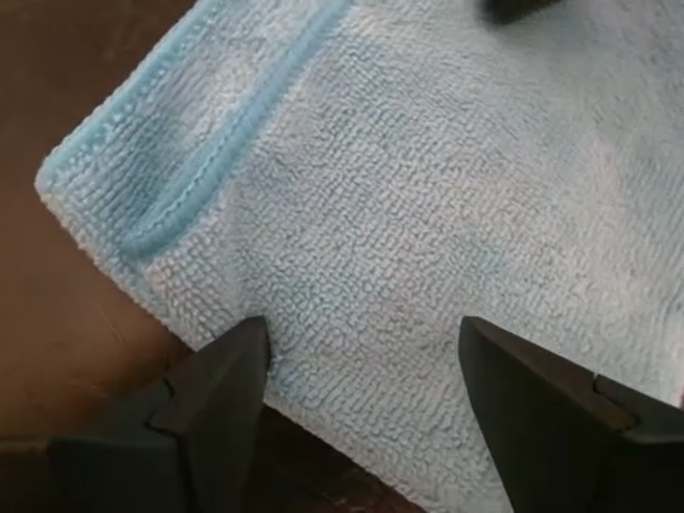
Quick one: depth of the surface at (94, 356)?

~10cm

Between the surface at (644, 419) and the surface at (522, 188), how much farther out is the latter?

~7cm

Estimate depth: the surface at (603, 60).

~14cm

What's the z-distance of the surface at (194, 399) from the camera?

~7cm

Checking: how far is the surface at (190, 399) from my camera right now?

~7cm

